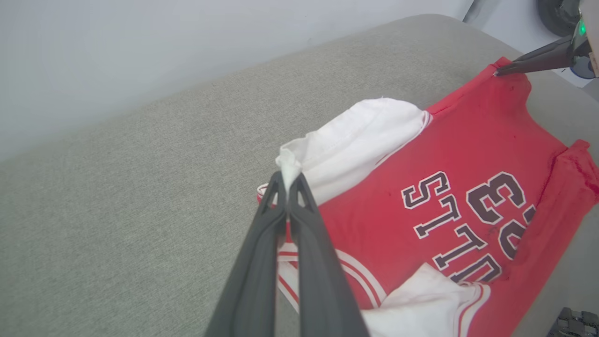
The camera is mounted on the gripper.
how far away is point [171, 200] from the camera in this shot 24.5 cm
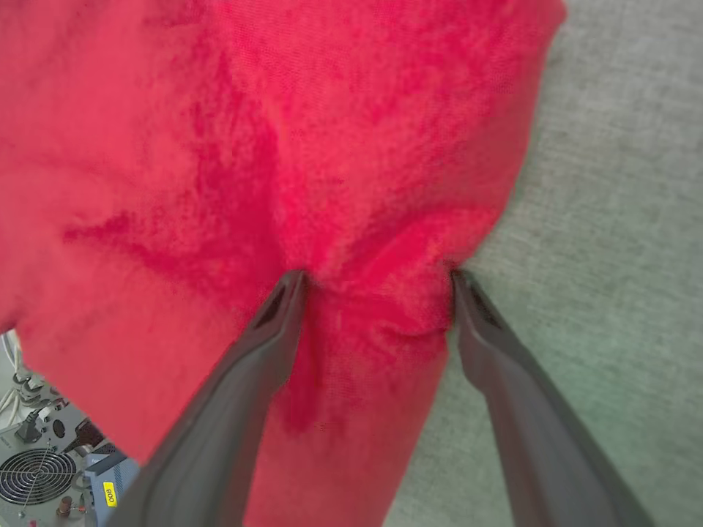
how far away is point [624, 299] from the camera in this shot 8.3 cm
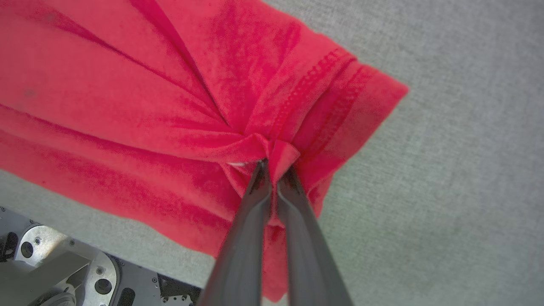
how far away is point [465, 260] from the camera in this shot 11.5 cm
